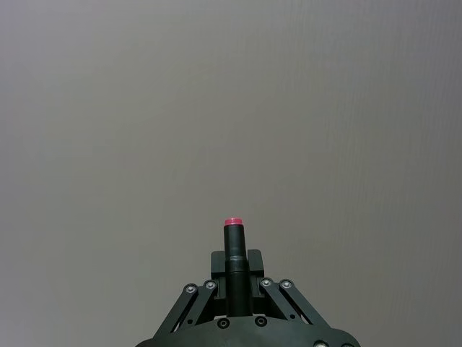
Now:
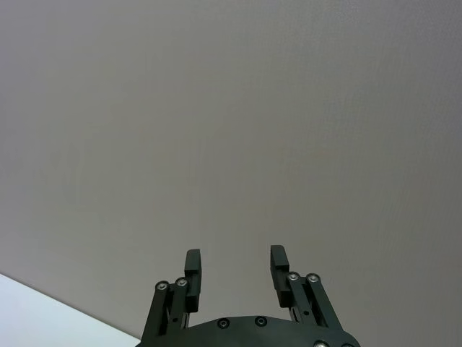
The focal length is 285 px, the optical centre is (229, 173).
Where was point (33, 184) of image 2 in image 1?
[41, 279]
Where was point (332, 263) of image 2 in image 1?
out of view
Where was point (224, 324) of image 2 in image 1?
on the gripper
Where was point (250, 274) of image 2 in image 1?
out of view
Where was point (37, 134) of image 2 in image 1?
[46, 234]
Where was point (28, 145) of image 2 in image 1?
[38, 243]
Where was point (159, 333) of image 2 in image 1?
on the gripper
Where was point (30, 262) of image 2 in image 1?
out of view
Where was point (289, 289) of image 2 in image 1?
on the gripper
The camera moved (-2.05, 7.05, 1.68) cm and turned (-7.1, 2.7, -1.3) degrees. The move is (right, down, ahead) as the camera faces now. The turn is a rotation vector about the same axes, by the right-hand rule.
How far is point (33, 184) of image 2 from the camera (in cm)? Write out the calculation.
Match in image 1: (41, 279)
Lens distortion: small
Corrected for the turn = (41, 279) rotated by (7.1, -2.7, 1.3) degrees = (27, 239)
Parallax in y = 239 - 184 = 55 px
Pixels from centre = 239 - 173 = 66 px
Depth = (focal length * move down - pixels from centre * move ahead) / parallax = (285 * 7.05 - 66 * 1.68) / 55 = (2009.25 - 110.88) / 55 = 1898.37 / 55 = 34.5 cm
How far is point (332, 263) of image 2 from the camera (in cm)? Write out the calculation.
Match in image 1: out of view, so can't triangulate
Depth ≈ 20.4 cm
